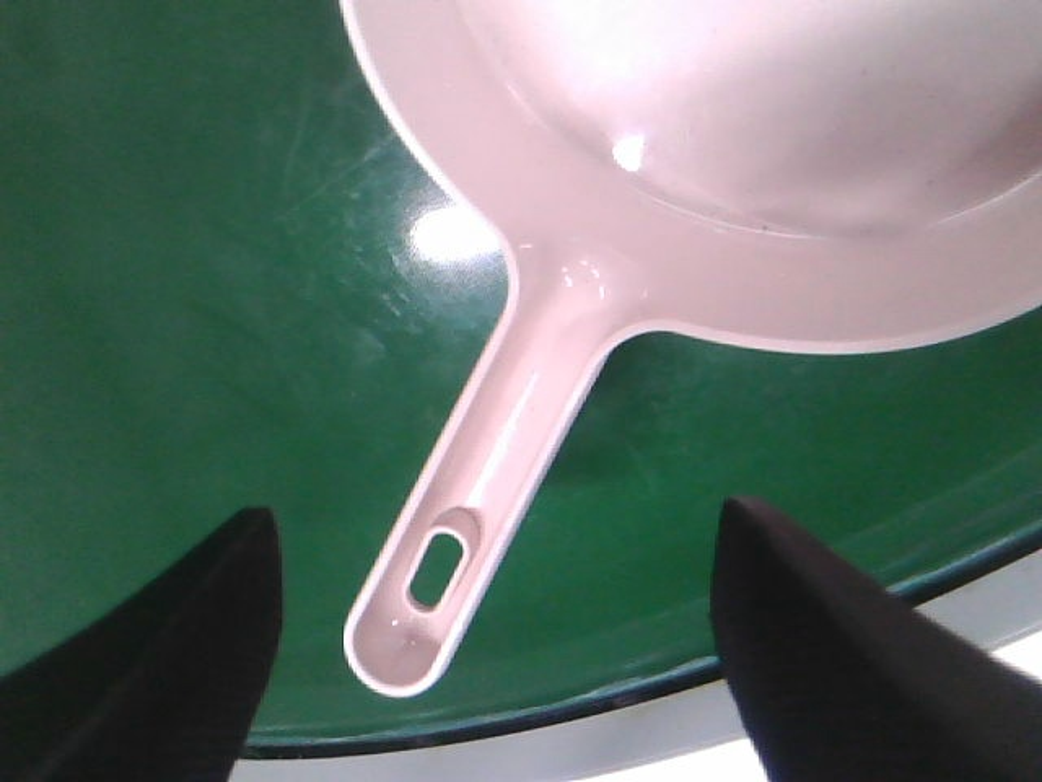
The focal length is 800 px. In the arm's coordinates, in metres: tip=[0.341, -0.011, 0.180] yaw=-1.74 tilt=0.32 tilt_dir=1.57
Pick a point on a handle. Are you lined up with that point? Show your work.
Handle: at (556, 334)
Spot straight below the gripper: (605, 339)
Gap right in the picture ≈ -0.014 m
Gap up in the picture ≈ -0.003 m
Picture right, in the arm's axes = (cos(yaw), sin(yaw)) = (cos(-1.74), sin(-1.74)) = (-0.168, -0.986)
Picture up, in the arm's axes = (-sin(yaw), cos(yaw)) = (0.986, -0.168)
Move = gap right * picture right + gap up * picture up = -0.014 * (-0.168, -0.986) + (-0.003) * (0.986, -0.168) = (-0.001, 0.014) m
New position = tip + move = (0.341, -0.011) + (-0.001, 0.014) = (0.340, 0.003) m
Distance to move = sqrt((-0.001)^2 + 0.014^2) = 0.014 m
Lined up (within 0.02 m)? 0.014 < 0.02, so yes
